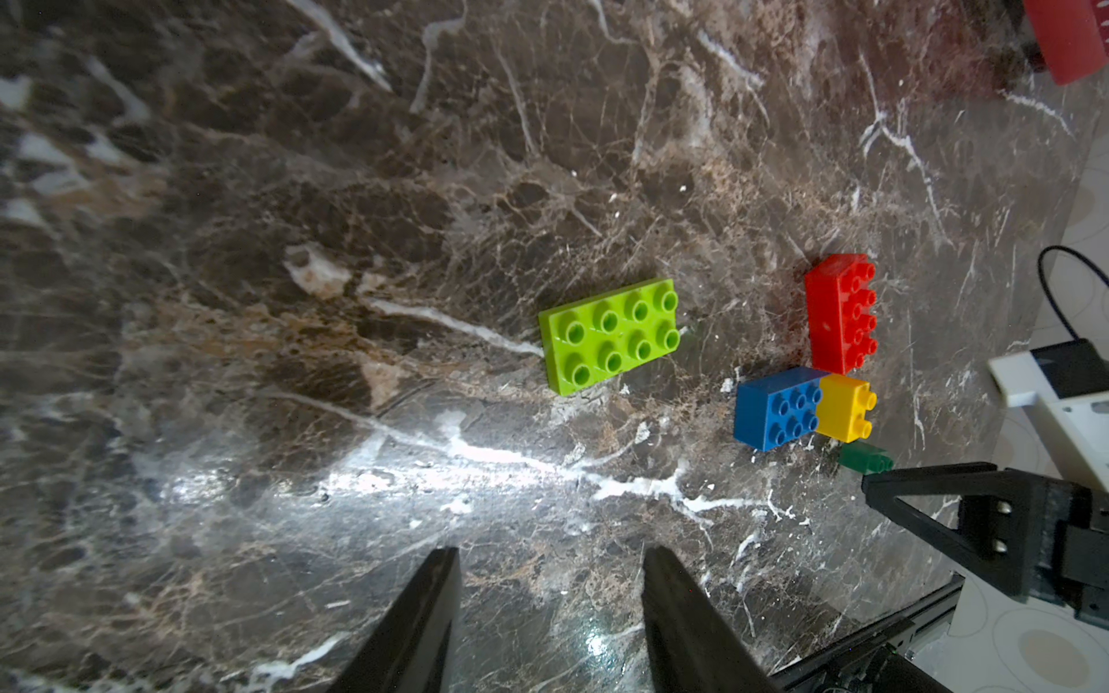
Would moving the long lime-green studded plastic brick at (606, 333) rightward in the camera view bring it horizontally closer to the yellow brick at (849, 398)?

yes

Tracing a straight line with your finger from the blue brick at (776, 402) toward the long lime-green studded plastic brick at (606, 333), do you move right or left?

left

